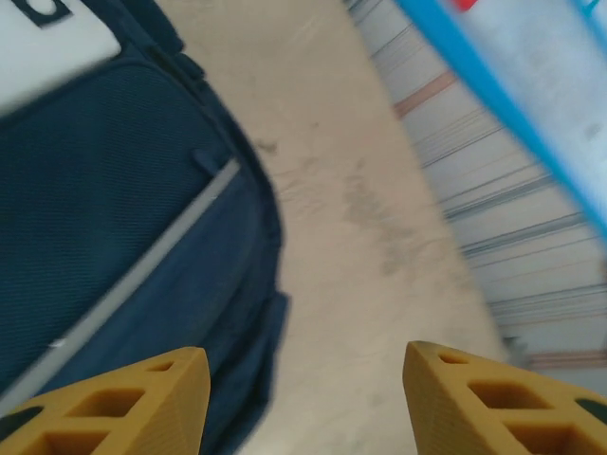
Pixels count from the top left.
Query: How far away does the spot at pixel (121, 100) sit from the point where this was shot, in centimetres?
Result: about 24.2 cm
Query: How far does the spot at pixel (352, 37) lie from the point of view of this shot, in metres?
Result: about 0.644 m
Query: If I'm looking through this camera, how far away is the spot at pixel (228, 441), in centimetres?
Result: about 23.5 cm
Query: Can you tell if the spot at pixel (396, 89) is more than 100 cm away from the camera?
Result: no
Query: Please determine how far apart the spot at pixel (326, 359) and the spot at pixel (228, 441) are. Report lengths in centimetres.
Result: about 16.4 cm
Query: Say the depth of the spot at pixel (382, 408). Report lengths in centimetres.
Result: about 40.8 cm
